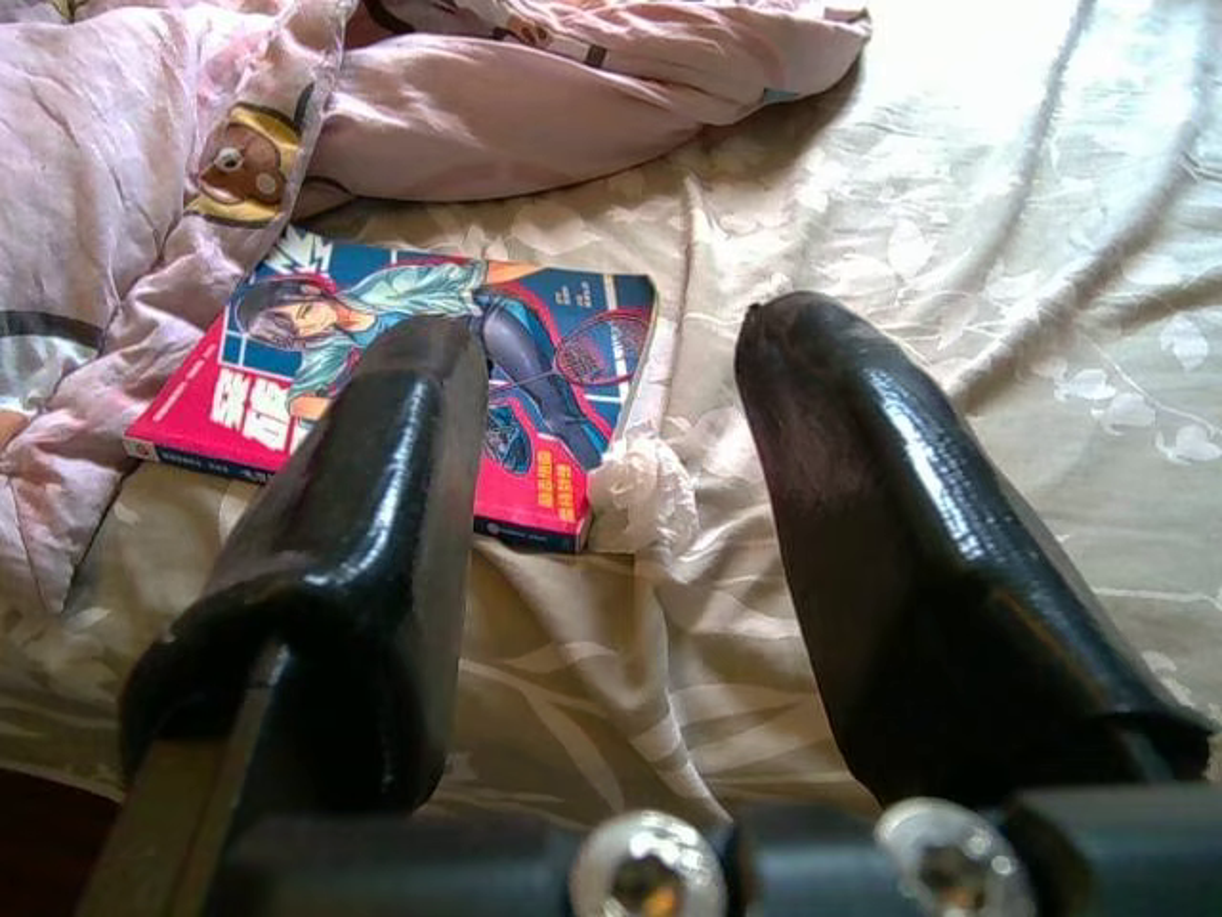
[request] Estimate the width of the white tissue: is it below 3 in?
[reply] yes
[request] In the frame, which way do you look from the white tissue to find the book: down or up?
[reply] up
